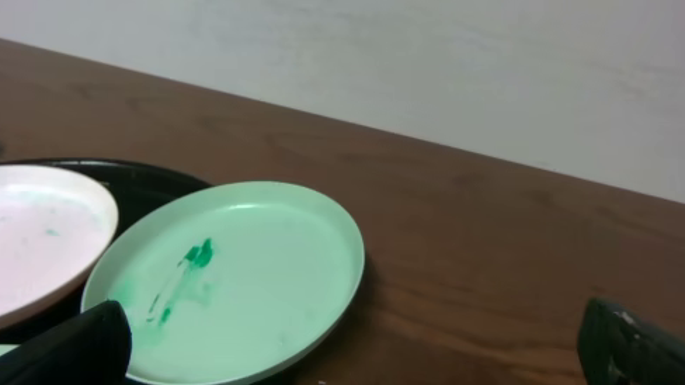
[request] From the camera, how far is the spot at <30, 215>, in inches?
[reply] 14.6 inches, roughly.
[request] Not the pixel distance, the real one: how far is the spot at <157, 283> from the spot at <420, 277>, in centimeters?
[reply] About 20.1 centimeters apart.
